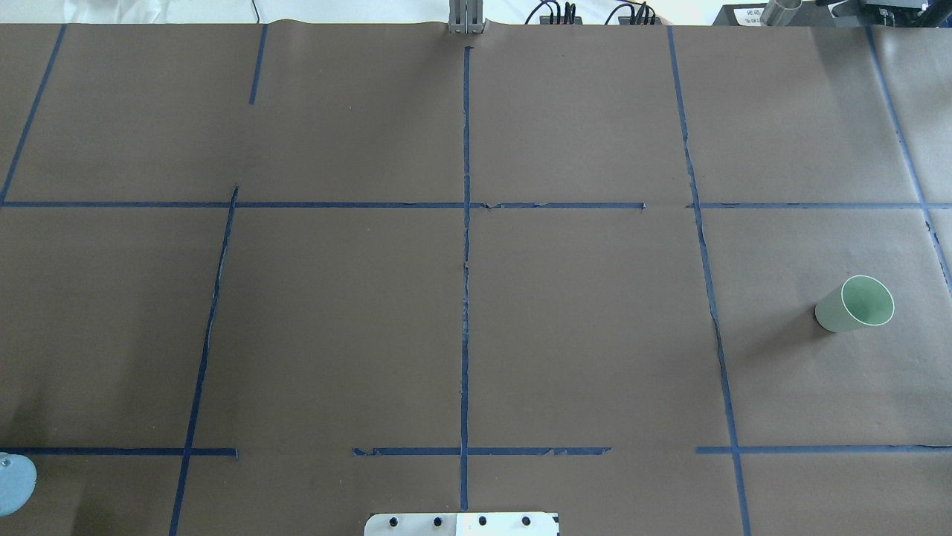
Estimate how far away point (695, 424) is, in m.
0.77
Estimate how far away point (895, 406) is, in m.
0.79
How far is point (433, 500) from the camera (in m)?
0.73
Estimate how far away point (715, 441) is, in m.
0.76
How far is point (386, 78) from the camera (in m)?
0.99
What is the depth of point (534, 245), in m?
0.87
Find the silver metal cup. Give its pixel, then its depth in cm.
(776, 13), 107.6 cm
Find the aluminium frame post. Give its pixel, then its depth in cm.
(465, 16), 98.8 cm
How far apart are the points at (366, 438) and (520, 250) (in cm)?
37.9
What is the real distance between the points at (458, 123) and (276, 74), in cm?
36.1
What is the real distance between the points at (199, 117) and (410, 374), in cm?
62.4
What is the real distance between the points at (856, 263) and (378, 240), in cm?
79.6
